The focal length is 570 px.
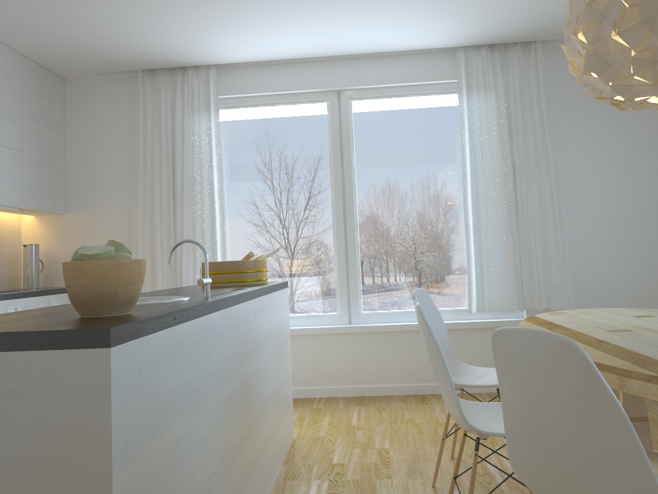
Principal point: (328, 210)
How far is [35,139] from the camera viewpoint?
172 inches

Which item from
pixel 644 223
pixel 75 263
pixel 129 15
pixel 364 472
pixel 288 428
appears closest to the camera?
pixel 75 263

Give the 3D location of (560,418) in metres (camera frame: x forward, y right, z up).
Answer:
(1.18, 0.48, -0.43)

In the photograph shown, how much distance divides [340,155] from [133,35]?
1.81m

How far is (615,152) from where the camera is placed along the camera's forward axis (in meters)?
4.44

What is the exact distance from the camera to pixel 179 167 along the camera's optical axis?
462 centimetres

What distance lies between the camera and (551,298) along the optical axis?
430 cm

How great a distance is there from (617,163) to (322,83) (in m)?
2.42

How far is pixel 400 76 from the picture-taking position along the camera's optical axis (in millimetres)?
4623

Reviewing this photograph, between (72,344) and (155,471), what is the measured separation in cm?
40

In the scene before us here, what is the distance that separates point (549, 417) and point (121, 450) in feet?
2.93

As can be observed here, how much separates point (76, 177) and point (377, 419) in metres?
3.11

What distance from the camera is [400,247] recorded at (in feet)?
15.1

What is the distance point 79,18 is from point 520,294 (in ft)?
11.9

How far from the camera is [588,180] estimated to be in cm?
444

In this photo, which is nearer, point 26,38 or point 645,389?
point 645,389

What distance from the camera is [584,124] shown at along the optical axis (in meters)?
4.48

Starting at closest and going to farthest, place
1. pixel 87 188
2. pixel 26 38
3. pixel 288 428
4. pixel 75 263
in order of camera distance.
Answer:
pixel 75 263 → pixel 288 428 → pixel 26 38 → pixel 87 188

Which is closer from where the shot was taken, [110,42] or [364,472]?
[364,472]

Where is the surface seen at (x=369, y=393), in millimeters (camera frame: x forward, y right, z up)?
(4428, 313, -1418)

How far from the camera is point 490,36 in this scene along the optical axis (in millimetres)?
4328

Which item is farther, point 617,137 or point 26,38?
point 617,137

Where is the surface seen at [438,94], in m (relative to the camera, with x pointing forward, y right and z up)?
(4.67, 0.90, 0.96)
